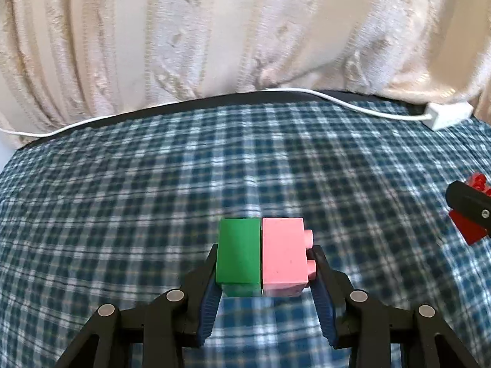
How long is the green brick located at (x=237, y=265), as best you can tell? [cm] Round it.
4
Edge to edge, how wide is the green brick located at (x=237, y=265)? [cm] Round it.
2
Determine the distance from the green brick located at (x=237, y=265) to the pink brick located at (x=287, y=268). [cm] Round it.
2
